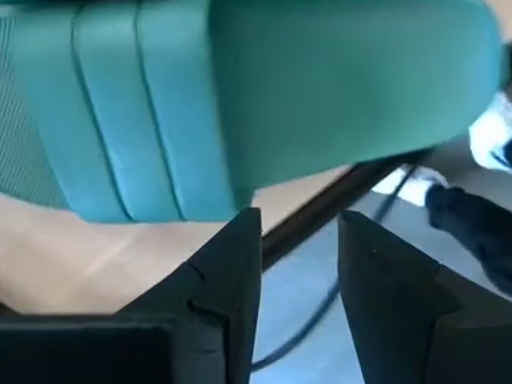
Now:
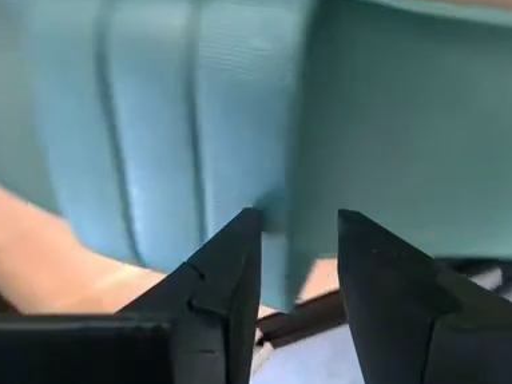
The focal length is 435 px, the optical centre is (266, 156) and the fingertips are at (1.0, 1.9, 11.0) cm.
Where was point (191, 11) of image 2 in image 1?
[135, 25]
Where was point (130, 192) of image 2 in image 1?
[113, 165]
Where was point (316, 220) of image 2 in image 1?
[249, 158]
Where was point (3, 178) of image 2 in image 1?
[1, 186]
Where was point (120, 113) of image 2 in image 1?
[96, 109]
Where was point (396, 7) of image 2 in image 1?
out of view
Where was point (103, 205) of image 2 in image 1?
[95, 179]
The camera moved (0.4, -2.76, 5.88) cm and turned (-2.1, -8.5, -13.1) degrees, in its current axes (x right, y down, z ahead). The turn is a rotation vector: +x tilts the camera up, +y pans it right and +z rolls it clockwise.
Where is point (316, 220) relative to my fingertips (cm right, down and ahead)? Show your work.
Same point in image 1: (249, 158)
Lens distortion: small
With the camera's turn undone = (249, 158) rotated by (2.1, 8.5, 13.1) degrees = (315, 146)
Parallax in y = 146 - 220 = -74 px
Pixels from centre = 146 - 156 = -10 px
Depth = (focal length * move down - pixels from centre * move ahead) / parallax = (435 * (-2.76) - (-10) * 5.88) / (-74) = (-1200.6 - (-58.8)) / (-74) = -1141.8 / (-74) = 15.4 cm
Right of the camera = (x - centre x) * depth / focal length = (316 - 266) * 15.4 / 435 = 1.8 cm
Down from the camera = (y - centre y) * depth / focal length = (220 - 156) * 15.4 / 435 = 2.3 cm
Offset = (right, down, depth) - fingertips = (1.8, 2.3, 15.4) - (1.0, 1.9, 11.0) = (0.8, 0.4, 4.4) cm
Between the fingers? no
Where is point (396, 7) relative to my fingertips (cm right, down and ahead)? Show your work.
Same point in image 1: out of view, so can't triangulate
Depth ≈ 13.6 cm
Right of the camera = (x - centre x) * depth / focal length = (396 - 266) * 13.6 / 435 = 4.1 cm
Down from the camera = (y - centre y) * depth / focal length = (7 - 156) * 13.6 / 435 = -4.7 cm
Offset = (right, down, depth) - fingertips = (4.1, -4.7, 13.6) - (1.0, 1.9, 11.0) = (3.1, -6.6, 2.6) cm
Between the fingers? no
